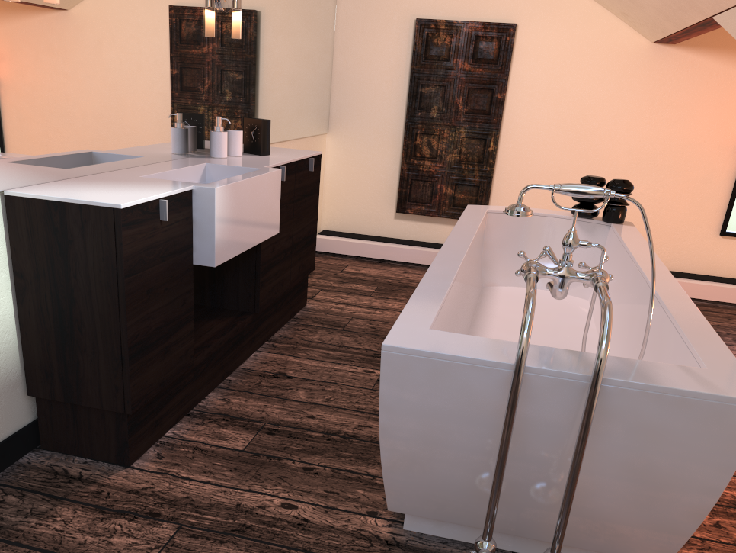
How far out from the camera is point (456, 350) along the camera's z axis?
150 centimetres

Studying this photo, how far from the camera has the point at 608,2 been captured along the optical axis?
4095mm

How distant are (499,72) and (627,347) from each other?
2.69 m

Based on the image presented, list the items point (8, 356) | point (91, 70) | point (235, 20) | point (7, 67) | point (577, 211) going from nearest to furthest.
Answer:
point (577, 211) → point (7, 67) → point (8, 356) → point (91, 70) → point (235, 20)

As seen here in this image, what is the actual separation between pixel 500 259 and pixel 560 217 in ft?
1.16

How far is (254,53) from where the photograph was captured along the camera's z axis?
3.46m

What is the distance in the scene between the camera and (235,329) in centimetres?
281

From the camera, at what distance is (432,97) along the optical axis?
15.2ft

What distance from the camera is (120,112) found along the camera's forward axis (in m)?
2.39

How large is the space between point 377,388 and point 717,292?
2.74 m

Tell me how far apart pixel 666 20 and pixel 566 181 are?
1322 millimetres

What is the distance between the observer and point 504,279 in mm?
3385

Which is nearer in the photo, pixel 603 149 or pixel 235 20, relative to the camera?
pixel 235 20

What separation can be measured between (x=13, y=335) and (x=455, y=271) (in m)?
1.37

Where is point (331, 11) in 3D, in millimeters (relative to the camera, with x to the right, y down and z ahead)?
(-247, -1766, 4583)

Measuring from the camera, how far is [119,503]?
194 cm

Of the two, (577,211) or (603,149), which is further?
(603,149)

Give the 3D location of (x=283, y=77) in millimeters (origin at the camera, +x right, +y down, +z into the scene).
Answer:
(-482, -1127, 3881)

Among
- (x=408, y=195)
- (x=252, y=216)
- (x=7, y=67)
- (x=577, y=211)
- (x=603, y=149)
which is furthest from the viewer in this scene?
(x=408, y=195)

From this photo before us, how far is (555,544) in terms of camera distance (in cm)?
154

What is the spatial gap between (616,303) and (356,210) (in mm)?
2647

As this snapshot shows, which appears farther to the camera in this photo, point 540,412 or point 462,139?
point 462,139

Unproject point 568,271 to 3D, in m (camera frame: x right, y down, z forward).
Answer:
(0.48, -0.01, 1.63)
